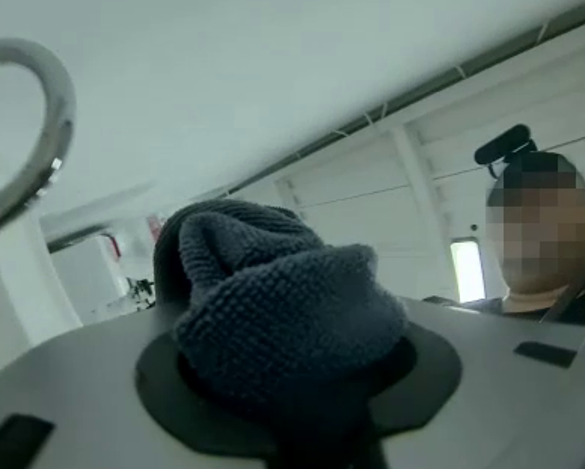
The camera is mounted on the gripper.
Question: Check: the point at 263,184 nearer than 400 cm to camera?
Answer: Yes

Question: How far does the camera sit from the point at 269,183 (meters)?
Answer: 3.205 m

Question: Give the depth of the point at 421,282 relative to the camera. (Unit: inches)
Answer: 88.4 in

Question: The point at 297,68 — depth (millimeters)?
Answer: 435 mm

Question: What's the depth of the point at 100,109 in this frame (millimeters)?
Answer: 277 mm

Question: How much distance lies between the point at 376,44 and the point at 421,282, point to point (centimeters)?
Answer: 236.6 cm

